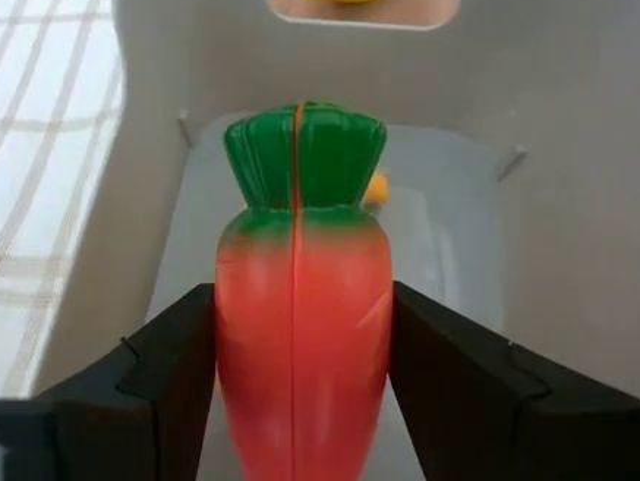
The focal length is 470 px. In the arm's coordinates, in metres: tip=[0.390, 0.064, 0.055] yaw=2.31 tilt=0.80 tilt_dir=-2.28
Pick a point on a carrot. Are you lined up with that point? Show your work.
Carrot: pixel (300, 307)
Spot straight below the gripper: (297, 298)
Error right in the image ≈ 0.001 m
Error up in the image ≈ -0.006 m
Image right, in the arm's axes = (cos(yaw), sin(yaw)) = (cos(2.31), sin(2.31)) = (-0.674, 0.739)
Image up, in the arm's axes = (-sin(yaw), cos(yaw)) = (-0.739, -0.674)
Move = error right × image right + error up × image up = 0.001 × (-0.674, 0.739) + (-0.006) × (-0.739, -0.674) = (0.004, 0.005) m
New position = tip + move = (0.390, 0.064) + (0.004, 0.005) = (0.394, 0.069) m
Distance to move = √(0.004² + 0.005²) = 0.006 m
Lined up (within 0.02 m)? 0.006 < 0.02, so yes
